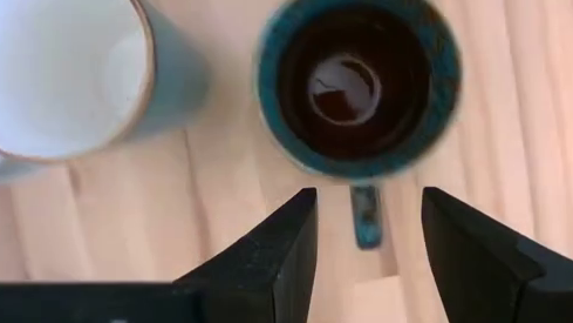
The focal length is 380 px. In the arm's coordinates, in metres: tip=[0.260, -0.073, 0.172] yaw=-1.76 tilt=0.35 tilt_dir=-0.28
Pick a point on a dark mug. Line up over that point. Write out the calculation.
Dark mug: pixel (359, 75)
Spot straight below the gripper: (358, 171)
Error right in the picture ≈ 0.008 m
Error up in the picture ≈ 0.061 m
Picture right, in the arm's axes = (cos(yaw), sin(yaw)) = (cos(-1.76), sin(-1.76)) = (-0.188, -0.982)
Picture up, in the arm's axes = (-sin(yaw), cos(yaw)) = (0.982, -0.188)
Move = error right × picture right + error up × picture up = 0.008 × (-0.188, -0.982) + 0.061 × (0.982, -0.188) = (0.058, -0.019) m
Target = tip + move = (0.260, -0.073) + (0.058, -0.019) = (0.318, -0.092) m
Distance to move = √(0.058² + (-0.019)²) = 0.061 m
Lined up before the move (within 0.02 m)? 0.061 ≥ 0.02, so no
